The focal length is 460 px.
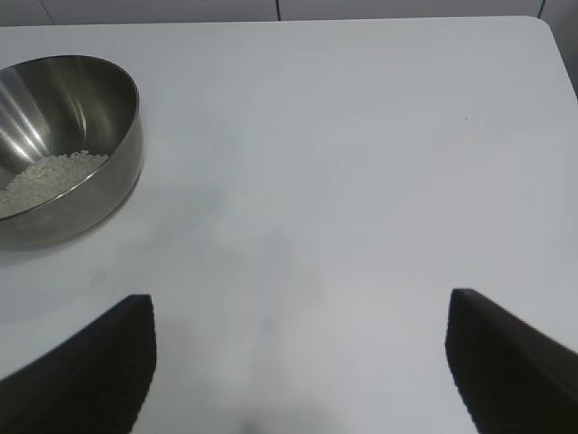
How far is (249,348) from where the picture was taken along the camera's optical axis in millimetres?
321

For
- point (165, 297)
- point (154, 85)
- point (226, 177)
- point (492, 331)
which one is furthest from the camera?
point (154, 85)

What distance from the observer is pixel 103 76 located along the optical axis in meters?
0.44

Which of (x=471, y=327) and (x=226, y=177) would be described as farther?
(x=226, y=177)

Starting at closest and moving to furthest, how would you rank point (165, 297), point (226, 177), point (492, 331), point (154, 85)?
point (492, 331) → point (165, 297) → point (226, 177) → point (154, 85)

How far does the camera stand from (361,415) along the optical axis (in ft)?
0.95

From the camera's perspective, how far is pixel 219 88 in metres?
0.53

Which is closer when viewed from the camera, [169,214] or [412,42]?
[169,214]

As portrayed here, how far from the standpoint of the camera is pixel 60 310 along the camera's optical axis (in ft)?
1.13

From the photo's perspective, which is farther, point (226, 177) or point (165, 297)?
point (226, 177)

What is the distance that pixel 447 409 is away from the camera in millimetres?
291

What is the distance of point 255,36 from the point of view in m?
0.60

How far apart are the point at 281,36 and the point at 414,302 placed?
1.326 feet

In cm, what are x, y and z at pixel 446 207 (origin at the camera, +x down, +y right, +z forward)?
(0.0, 13.3, 40.1)

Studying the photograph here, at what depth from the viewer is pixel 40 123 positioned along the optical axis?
0.45 metres

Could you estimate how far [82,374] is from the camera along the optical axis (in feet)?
0.28

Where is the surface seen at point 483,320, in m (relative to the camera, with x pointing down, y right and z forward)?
(0.025, 0.041, 0.101)

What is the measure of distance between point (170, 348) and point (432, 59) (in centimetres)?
44.1

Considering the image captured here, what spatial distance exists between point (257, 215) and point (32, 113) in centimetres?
24.5

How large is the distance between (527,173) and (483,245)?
0.334 feet

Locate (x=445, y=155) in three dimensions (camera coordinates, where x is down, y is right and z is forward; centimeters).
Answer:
(-5.0, 14.7, 44.6)

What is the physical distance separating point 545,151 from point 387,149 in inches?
5.83

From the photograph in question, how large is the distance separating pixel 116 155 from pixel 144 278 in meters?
0.10
